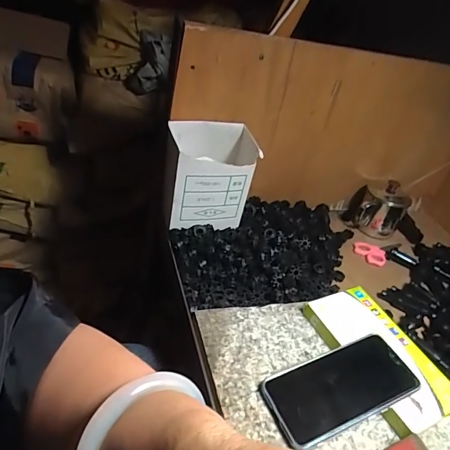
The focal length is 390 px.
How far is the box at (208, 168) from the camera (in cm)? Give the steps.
Opposite edges: (215, 122), (215, 229)
True size ≈ 16.5 cm
Apparent size = 229 − 122 = 107 px
Depth = focal length × true size ÷ apparent size = 390 × 16.5 ÷ 107 = 60.1 cm
